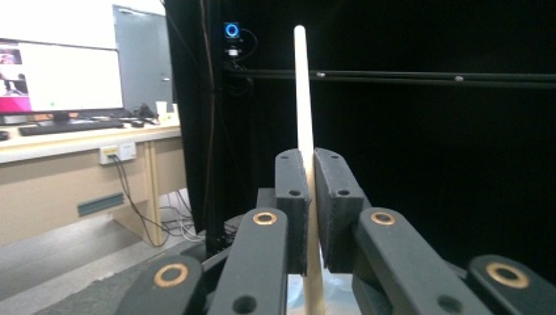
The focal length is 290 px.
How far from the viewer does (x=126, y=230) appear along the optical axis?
1879 mm

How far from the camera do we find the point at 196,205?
158.4 centimetres

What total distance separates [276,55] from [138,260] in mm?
1340

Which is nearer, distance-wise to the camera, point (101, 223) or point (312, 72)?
point (312, 72)

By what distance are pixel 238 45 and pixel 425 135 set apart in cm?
98.3

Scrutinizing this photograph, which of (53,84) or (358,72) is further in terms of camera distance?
(53,84)

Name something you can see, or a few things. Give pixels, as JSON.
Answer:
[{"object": "stick", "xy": [304, 131]}]

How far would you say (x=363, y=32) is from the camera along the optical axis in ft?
3.538

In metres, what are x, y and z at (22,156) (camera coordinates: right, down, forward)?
(-1.034, -0.003, 1.143)

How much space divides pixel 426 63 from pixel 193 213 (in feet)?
4.321

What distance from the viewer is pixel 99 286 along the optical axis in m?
1.387

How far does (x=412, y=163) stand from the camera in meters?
1.054

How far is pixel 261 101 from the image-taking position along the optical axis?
148.4cm

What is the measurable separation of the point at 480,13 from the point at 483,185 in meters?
0.537

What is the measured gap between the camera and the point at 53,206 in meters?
1.271

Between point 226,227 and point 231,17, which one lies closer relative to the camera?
point 231,17

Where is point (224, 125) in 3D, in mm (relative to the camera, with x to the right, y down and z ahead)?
(-287, -173, 1524)

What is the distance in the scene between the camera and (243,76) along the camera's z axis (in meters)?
1.462
